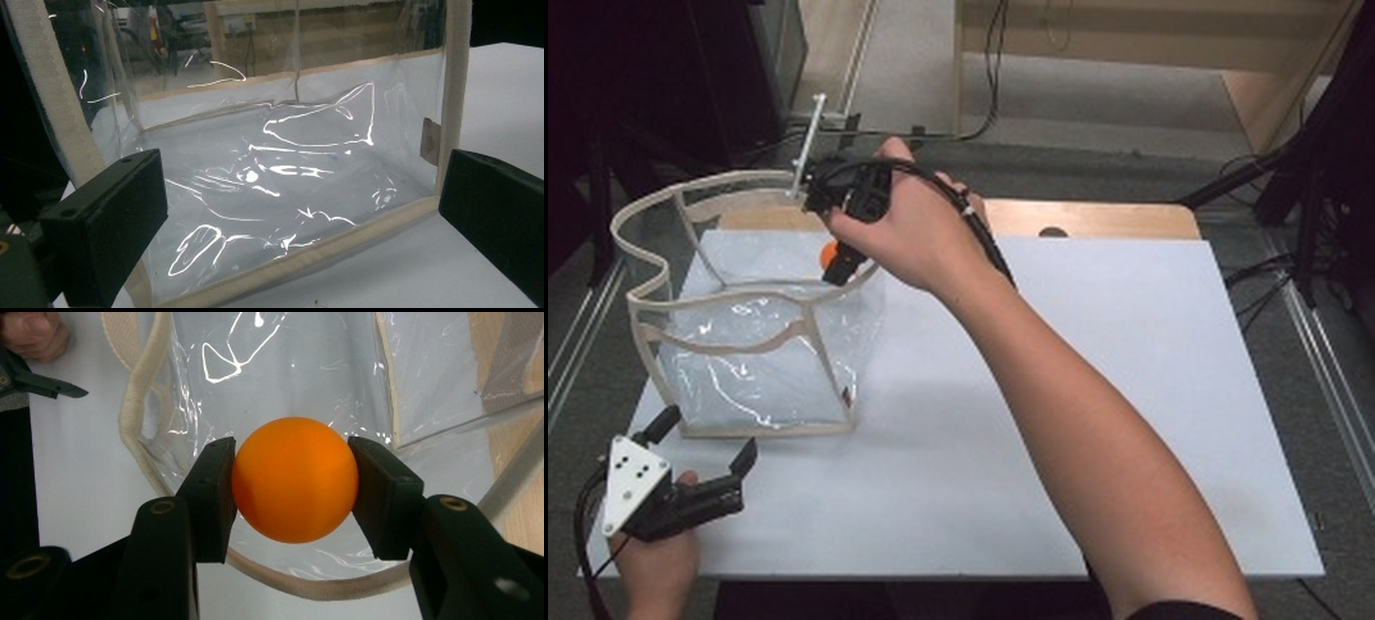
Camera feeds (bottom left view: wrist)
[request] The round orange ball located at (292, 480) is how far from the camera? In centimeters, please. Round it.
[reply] Close to 9 cm.
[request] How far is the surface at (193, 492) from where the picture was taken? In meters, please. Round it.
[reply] 0.08 m.
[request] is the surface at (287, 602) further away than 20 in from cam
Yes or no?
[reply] no
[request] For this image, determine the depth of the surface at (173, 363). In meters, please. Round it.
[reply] The camera is 0.30 m from the surface at (173, 363).
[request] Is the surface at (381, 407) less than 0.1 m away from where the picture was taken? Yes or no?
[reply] no
